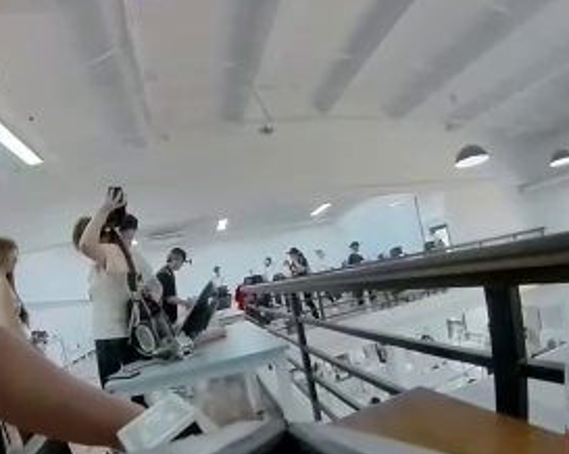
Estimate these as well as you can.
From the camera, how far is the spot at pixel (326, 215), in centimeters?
503.4 centimeters
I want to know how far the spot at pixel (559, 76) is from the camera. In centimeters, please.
400.7 centimeters
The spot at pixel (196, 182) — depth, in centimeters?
454.8 centimeters
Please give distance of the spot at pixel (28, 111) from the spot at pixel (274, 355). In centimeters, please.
394.4 centimeters
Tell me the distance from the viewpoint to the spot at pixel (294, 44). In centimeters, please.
355.9 centimeters
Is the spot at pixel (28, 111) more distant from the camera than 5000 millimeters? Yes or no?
no
